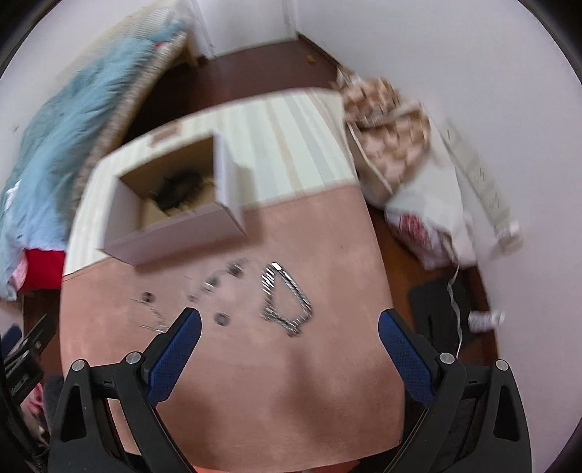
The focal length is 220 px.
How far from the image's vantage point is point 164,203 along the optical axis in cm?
27.8

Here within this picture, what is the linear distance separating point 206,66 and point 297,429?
241.6 centimetres

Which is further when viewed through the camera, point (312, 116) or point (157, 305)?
point (312, 116)

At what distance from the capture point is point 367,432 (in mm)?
165

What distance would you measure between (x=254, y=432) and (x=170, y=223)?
0.24m

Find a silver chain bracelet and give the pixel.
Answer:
[287, 298]

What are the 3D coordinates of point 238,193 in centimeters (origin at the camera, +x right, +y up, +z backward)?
(-6.4, 6.7, -27.1)

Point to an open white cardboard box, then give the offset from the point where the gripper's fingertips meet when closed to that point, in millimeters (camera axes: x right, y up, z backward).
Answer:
(175,238), offset (-130, 46, -102)

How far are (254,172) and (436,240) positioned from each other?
50.1 centimetres

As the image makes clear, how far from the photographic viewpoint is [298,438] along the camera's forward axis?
17.2 cm

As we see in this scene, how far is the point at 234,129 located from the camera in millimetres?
343

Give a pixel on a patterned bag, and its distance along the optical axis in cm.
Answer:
(389, 135), 61.1 cm

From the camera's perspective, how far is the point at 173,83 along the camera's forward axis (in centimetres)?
142.6

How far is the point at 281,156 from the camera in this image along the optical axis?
30.4cm

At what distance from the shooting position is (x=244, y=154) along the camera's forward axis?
0.32m

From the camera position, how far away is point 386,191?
608 mm

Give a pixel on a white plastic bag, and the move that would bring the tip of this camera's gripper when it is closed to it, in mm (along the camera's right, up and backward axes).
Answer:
[433,218], offset (373, 110, -364)

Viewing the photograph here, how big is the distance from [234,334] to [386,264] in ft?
1.93

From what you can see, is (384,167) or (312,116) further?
(384,167)

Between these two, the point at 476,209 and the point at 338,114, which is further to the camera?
the point at 476,209

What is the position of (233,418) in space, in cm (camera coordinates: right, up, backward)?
(-6.0, -18.6, -18.6)
